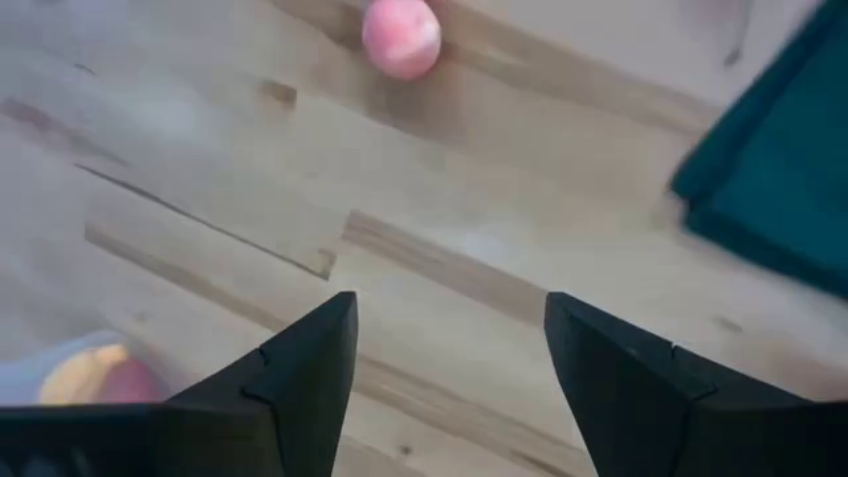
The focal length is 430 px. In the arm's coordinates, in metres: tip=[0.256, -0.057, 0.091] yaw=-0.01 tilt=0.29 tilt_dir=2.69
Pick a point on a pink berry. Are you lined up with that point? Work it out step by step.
Pink berry: pixel (402, 31)
Where the gripper would land: (502, 228)
Offset right in the image ≈ -0.039 m
Offset up in the image ≈ 0.083 m
Image right, in the arm's axes = (cos(yaw), sin(yaw)) = (cos(-0.01), sin(-0.01)) = (1.000, -0.010)
Image up, in the arm's axes = (-sin(yaw), cos(yaw)) = (0.010, 1.000)
Move = offset right × image right + offset up × image up = -0.039 × (1.000, -0.010) + 0.083 × (0.010, 1.000) = (-0.038, 0.083) m
Goal = tip + move = (0.256, -0.057) + (-0.038, 0.083) = (0.218, 0.026) m
Length of the move = √((-0.038)² + 0.083²) = 0.091 m
Lined up (within 0.02 m)? 0.091 ≥ 0.02, so no
